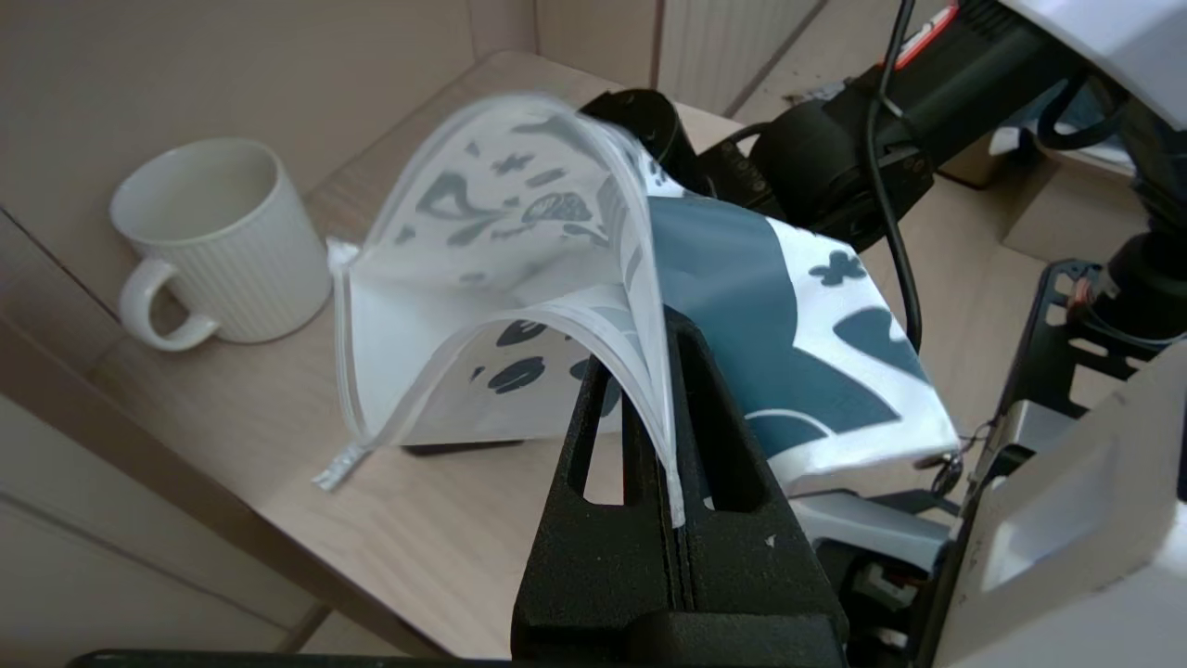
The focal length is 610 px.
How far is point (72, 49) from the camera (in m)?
0.341
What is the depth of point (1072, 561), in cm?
31.8
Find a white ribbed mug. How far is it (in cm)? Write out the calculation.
Pixel: (208, 210)
Endpoints: (208, 139), (230, 340)
Apparent span = sqrt((230 - 208)^2 + (340 - 139)^2) = 202 px
Physical span: about 13.0 cm
Distance = focal length * physical span / apparent span = 610 * 13.0 / 202 = 39.3 cm
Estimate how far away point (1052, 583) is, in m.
0.329
